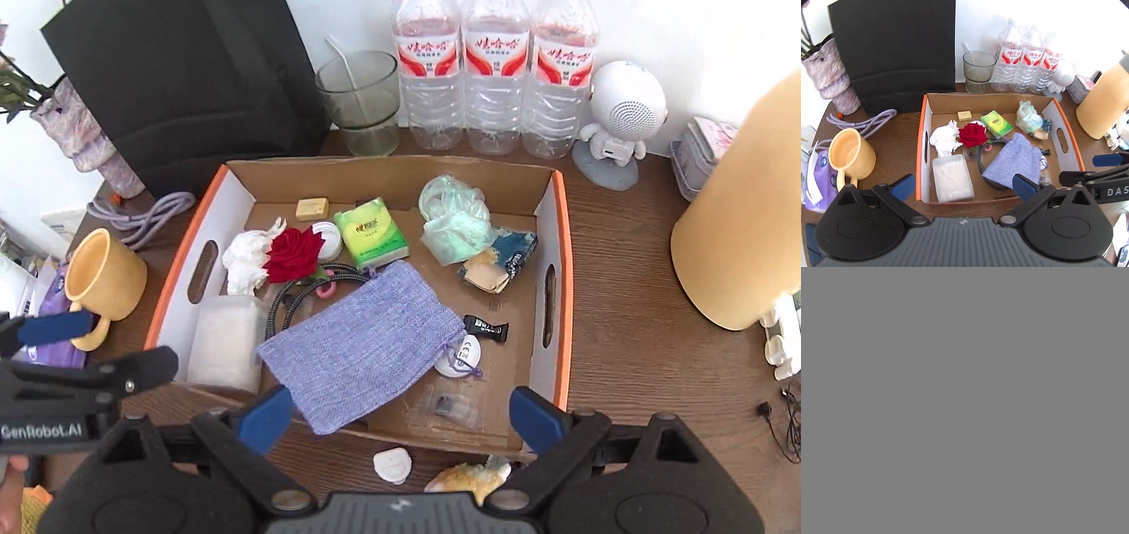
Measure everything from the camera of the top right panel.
What would you say the width of the green tissue pack located at (995, 124) is in cm? A rough figure will do. Return JSON. -> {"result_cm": 7}
Say which is nearer to the lens: the cardboard box located at (924, 143) or the green tissue pack located at (995, 124). Return JSON. -> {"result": "cardboard box"}
What's the z-distance of the small tan block located at (964, 116) from the camera in cm? A rough figure will do. Return JSON. -> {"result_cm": 37}
